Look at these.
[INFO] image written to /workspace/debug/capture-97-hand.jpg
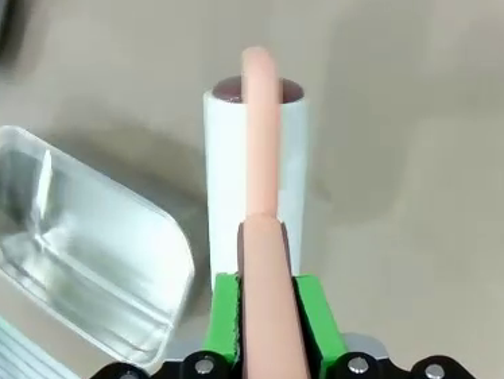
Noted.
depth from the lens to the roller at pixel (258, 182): 17.1 cm
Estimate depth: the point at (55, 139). 38.0 cm
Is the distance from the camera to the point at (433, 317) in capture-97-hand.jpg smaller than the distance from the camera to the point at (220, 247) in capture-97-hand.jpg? nope
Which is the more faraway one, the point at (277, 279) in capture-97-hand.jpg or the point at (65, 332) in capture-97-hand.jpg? the point at (65, 332) in capture-97-hand.jpg
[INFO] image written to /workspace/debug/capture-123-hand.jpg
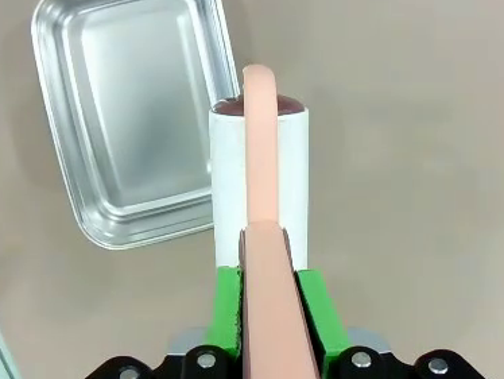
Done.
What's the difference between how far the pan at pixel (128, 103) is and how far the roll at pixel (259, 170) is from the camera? 19.4 cm
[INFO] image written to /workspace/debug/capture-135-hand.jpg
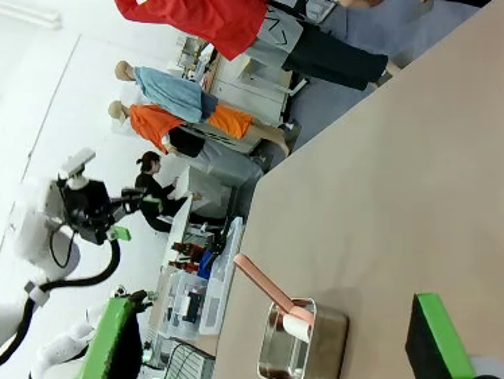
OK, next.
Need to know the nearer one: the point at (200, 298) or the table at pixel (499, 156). the table at pixel (499, 156)
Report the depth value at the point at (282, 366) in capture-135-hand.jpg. 74.9 cm
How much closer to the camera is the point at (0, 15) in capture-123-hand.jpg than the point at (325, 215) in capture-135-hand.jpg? 49.5 cm
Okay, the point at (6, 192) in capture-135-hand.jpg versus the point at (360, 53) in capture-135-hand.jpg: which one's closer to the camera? the point at (360, 53) in capture-135-hand.jpg
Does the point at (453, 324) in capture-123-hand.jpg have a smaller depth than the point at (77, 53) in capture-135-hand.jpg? yep
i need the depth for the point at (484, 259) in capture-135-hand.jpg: 42.0 cm
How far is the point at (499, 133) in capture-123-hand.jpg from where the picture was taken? 42.7 cm
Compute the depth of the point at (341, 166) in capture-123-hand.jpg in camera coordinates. 40.5 cm
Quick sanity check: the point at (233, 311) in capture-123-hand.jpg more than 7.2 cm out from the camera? yep
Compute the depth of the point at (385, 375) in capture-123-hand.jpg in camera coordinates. 9.9 cm
